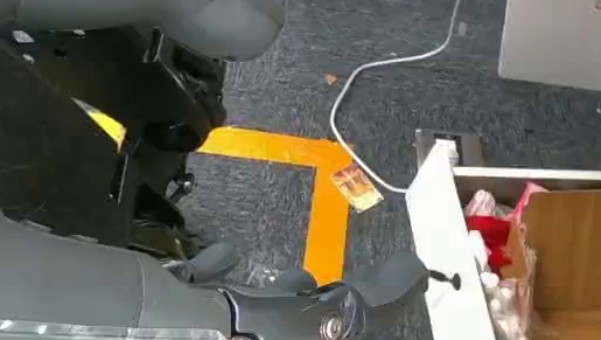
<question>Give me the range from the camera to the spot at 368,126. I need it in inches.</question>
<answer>39 in.</answer>
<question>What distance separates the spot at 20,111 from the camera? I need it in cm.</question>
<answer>24 cm.</answer>
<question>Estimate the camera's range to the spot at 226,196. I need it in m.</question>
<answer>0.85 m.</answer>
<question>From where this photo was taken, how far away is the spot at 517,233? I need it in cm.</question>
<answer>66 cm.</answer>
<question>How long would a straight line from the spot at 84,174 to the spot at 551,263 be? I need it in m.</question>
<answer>0.60 m.</answer>
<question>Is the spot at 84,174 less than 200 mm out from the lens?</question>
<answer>No.</answer>
